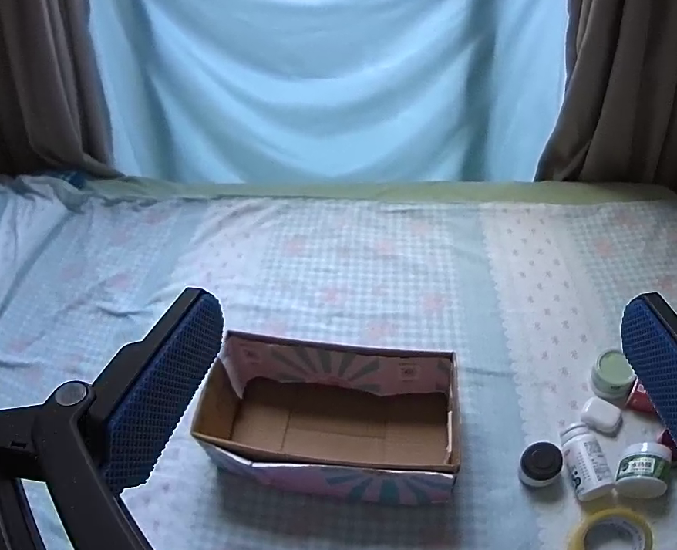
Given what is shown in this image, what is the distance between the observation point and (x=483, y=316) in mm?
759

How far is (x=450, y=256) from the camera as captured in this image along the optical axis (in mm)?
870

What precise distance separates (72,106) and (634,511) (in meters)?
1.44

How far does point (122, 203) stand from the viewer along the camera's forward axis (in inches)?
42.51

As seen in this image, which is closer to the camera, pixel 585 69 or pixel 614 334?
pixel 614 334

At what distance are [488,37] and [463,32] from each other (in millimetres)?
64

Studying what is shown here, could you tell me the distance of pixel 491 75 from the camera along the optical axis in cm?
106.0

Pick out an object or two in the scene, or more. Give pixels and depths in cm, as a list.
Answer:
- cardboard box (332, 420): 65.5 cm

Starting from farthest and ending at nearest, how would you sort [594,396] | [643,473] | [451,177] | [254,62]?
[451,177]
[254,62]
[594,396]
[643,473]

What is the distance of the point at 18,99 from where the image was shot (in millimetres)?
984

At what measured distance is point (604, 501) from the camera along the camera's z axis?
0.50 m

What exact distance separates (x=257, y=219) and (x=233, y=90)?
0.42 meters

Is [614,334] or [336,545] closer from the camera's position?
[336,545]

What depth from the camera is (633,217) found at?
2.819 feet

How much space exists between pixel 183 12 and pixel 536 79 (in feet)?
3.09

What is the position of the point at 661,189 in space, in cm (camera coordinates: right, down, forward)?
(76.8, -17.1, 93.5)

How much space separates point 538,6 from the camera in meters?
0.92

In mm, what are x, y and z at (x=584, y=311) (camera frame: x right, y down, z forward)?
(407, 78, 727)
